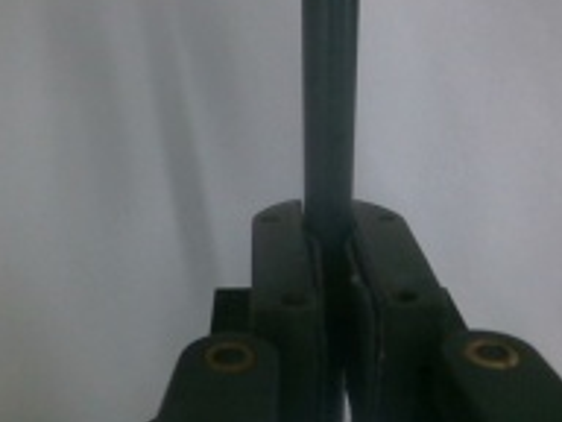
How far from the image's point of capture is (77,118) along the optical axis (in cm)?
17.2

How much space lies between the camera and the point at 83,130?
0.171 metres

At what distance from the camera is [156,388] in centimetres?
14.6

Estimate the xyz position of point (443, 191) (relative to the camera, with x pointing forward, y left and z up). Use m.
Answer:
(0.170, -0.043, 0.005)

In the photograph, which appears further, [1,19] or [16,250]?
[1,19]

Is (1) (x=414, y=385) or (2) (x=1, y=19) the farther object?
(2) (x=1, y=19)

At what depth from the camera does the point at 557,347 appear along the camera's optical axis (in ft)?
0.509

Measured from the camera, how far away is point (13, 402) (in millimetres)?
141

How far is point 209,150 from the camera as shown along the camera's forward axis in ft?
0.560

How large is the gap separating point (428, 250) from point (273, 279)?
0.090 m

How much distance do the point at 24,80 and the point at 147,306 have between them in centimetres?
7.5

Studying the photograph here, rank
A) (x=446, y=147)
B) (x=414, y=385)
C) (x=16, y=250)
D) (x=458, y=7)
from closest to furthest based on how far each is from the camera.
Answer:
(x=414, y=385), (x=16, y=250), (x=446, y=147), (x=458, y=7)

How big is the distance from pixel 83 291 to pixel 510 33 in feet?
0.473

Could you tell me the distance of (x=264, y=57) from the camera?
184 millimetres

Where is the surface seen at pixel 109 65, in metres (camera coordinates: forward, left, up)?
(0.180, 0.049, 0.041)

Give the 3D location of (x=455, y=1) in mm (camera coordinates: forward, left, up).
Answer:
(198, -54, 65)

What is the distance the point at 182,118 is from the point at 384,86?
5.8 cm

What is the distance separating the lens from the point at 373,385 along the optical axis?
7.6cm

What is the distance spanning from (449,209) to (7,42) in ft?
0.434

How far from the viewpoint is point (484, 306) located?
0.519 ft

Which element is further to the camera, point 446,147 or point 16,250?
point 446,147

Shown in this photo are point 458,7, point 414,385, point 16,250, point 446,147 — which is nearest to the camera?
point 414,385

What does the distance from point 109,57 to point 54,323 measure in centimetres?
7.7
